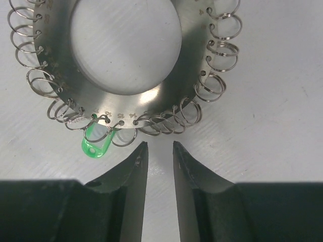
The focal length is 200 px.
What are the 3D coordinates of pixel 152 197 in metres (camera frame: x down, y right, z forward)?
(0.069, -0.009, 0.184)

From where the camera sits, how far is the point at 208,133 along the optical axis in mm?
168

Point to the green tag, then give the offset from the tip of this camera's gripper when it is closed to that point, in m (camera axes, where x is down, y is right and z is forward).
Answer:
[96, 146], offset (0.003, -0.056, 0.024)

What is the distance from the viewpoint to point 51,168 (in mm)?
181

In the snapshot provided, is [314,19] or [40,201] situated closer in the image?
[40,201]

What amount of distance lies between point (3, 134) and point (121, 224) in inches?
6.94

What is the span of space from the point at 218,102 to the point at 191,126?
30 millimetres

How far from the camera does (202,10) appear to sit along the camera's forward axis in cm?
14.7

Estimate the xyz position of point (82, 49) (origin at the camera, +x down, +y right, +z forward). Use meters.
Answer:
(-0.060, -0.063, 0.156)

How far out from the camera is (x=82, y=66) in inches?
6.28

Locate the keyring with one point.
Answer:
[166, 101]

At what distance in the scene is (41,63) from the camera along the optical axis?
0.160m

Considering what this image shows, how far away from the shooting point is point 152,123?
166mm

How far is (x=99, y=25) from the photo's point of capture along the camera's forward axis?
5.99 inches

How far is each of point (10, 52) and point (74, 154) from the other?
0.098 meters

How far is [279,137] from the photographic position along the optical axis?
16.5cm

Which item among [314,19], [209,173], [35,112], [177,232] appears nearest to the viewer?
[209,173]

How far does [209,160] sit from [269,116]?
62 mm
